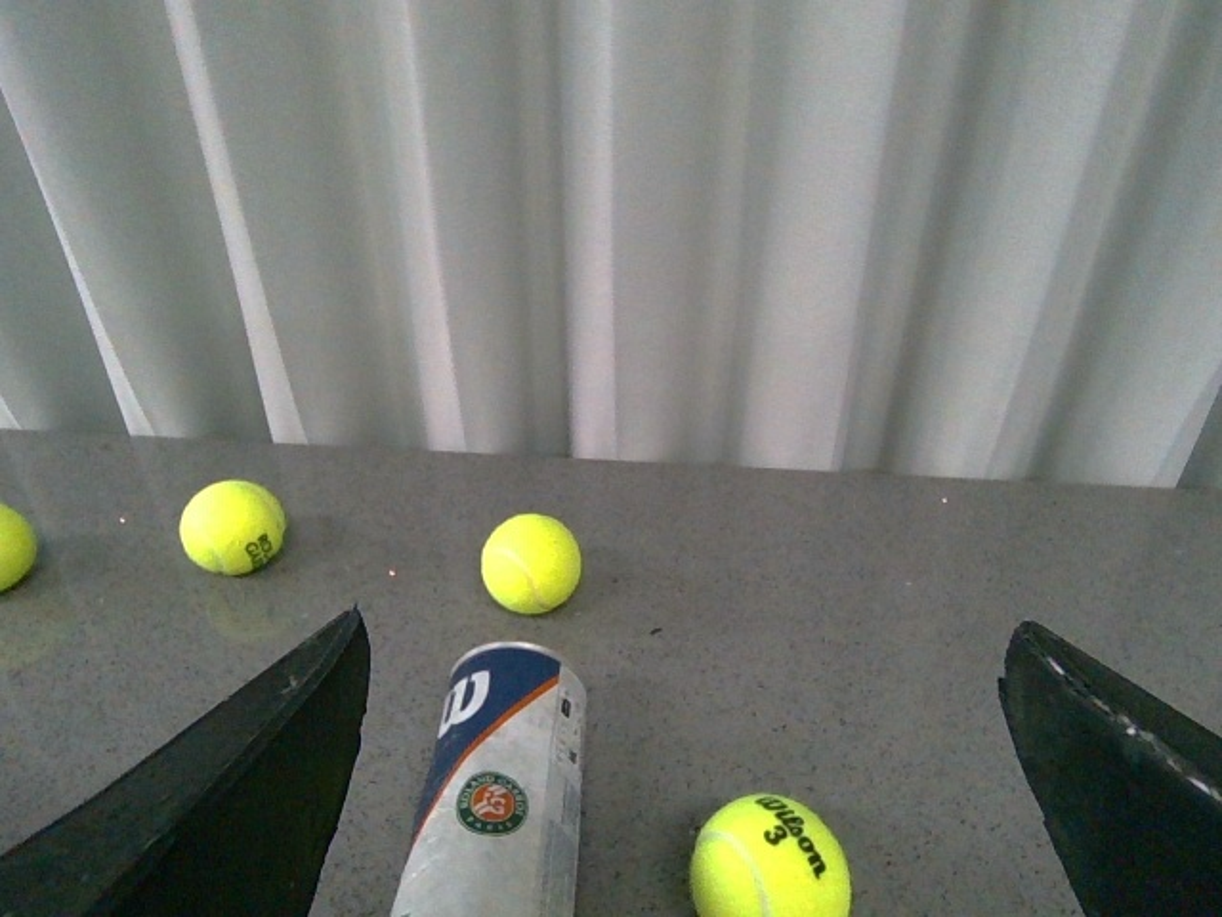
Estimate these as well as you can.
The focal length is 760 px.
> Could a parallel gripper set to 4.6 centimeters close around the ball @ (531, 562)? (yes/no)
No
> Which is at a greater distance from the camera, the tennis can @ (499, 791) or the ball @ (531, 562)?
The ball
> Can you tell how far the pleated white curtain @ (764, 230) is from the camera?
Roughly 61.7 centimeters
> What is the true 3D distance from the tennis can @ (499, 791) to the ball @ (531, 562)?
Roughly 18.9 centimeters
